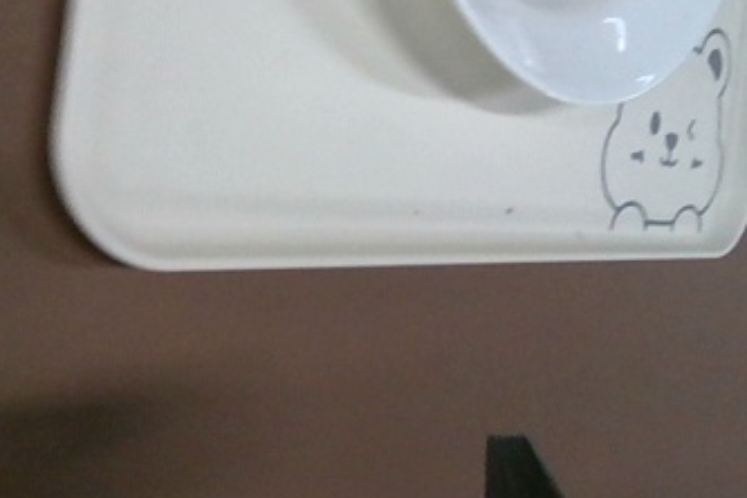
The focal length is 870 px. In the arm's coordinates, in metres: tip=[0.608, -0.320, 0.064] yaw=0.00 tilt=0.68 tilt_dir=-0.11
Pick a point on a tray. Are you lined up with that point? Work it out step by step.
Tray: at (236, 28)
Spot straight below the gripper: (76, 346)
Gap right in the picture ≈ 0.052 m
Gap up in the picture ≈ 0.077 m
Picture right, in the arm's axes = (cos(yaw), sin(yaw)) = (cos(0.00), sin(0.00)) = (1.000, 0.000)
Picture up, in the arm's axes = (-sin(yaw), cos(yaw)) = (0.000, 1.000)
Move = gap right · picture right + gap up · picture up = 0.052 · (1.000, 0.000) + 0.077 · (0.000, 1.000) = (0.052, 0.077) m
Goal = tip + move = (0.608, -0.320) + (0.052, 0.077) = (0.660, -0.243) m
Length of the move = √(0.052² + 0.077²) = 0.093 m
Lined up (within 0.02 m)? 0.093 ≥ 0.02, so no
